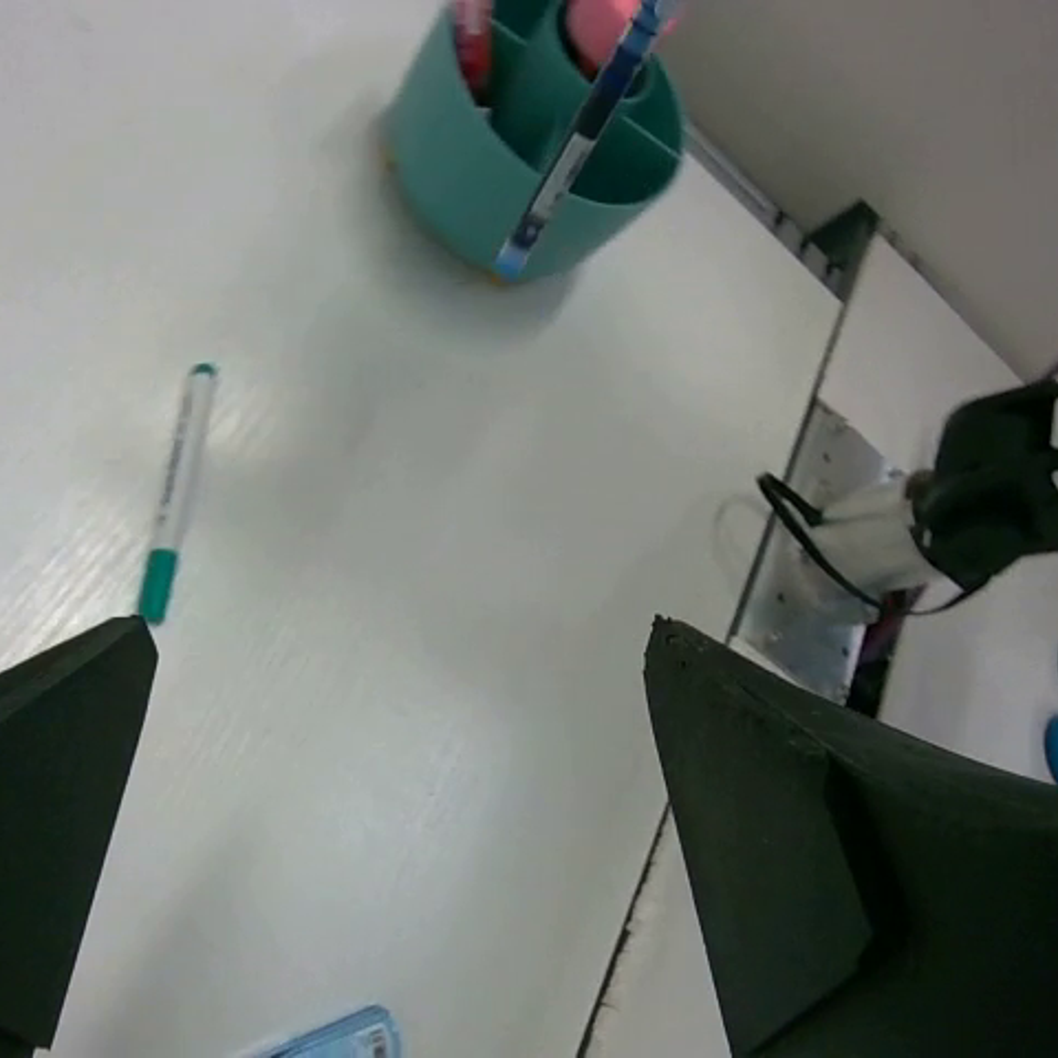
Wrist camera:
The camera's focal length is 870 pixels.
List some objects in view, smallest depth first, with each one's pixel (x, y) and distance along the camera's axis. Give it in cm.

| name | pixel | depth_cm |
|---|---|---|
| blue marker | [188, 441] | 39.1 |
| teal pen holder | [468, 175] | 42.9 |

